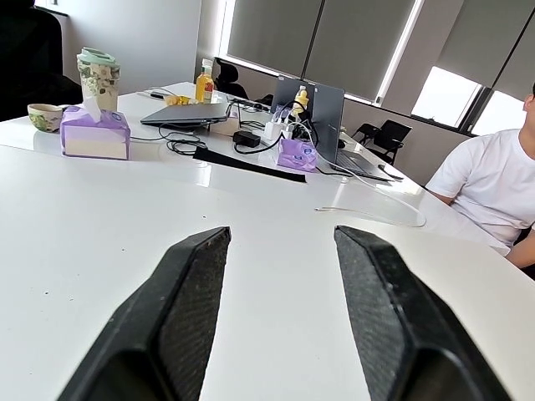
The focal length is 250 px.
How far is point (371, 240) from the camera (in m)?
0.08
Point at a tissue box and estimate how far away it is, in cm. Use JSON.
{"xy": [86, 138], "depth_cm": 43.5}
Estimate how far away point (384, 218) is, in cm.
58.9
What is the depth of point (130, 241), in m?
0.30
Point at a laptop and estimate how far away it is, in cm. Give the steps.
Pixel: (156, 119)
Edges: (145, 117), (227, 113)
Apparent size = sqrt((227 - 145)^2 + (117 - 113)^2) = 82 px
Physical size ≈ 23.1 cm
Distance from the camera = focal length * physical size / apparent size = 250 * 23.1 / 82 = 70.4 cm
